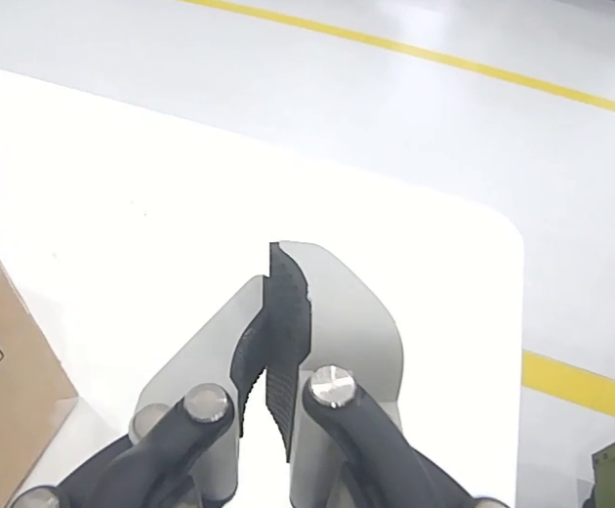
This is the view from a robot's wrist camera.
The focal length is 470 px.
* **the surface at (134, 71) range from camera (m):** 1.75
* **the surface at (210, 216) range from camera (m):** 0.45
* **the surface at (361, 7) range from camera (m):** 2.33
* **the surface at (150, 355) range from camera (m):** 0.35
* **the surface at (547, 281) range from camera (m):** 1.28
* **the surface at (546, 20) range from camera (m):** 2.49
